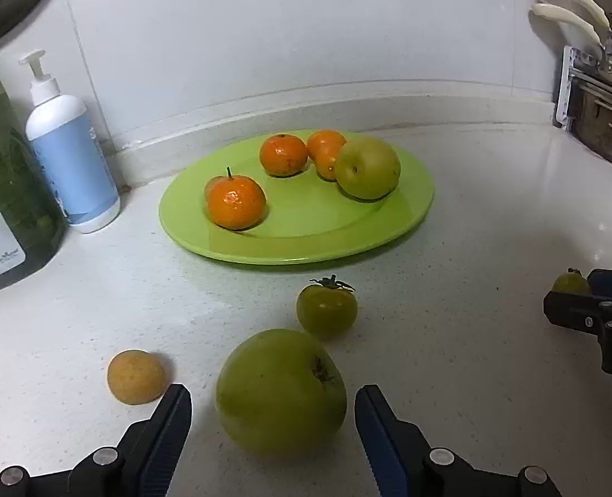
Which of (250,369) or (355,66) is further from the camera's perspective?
(355,66)

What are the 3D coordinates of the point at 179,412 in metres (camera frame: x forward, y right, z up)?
(0.091, -0.039, -0.050)

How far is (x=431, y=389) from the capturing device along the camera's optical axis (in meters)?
0.141

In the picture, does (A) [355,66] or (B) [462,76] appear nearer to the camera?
(A) [355,66]

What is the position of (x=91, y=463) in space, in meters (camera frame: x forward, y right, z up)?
(0.056, -0.050, -0.049)

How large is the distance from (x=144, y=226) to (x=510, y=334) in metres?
0.289

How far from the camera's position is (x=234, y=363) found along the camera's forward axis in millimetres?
112

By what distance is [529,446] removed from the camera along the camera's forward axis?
0.110m

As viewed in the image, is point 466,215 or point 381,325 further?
point 466,215

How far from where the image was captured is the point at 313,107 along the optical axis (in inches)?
14.63

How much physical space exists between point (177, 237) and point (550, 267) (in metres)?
0.263

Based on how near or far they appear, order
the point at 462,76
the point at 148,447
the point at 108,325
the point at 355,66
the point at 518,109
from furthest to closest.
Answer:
the point at 518,109 > the point at 462,76 > the point at 355,66 > the point at 108,325 > the point at 148,447

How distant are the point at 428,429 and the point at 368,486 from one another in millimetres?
37

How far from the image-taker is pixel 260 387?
0.102 metres

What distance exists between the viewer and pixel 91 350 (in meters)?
0.170

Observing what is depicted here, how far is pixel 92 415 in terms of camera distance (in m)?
0.135

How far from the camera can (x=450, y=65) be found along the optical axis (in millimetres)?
401

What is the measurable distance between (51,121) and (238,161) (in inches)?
7.23

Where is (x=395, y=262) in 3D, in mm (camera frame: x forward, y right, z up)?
(211, 57, -8)

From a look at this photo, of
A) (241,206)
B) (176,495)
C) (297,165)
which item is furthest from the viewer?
(297,165)

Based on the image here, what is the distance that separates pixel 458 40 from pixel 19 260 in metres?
0.582

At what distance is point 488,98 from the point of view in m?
0.433

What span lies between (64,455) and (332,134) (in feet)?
1.045
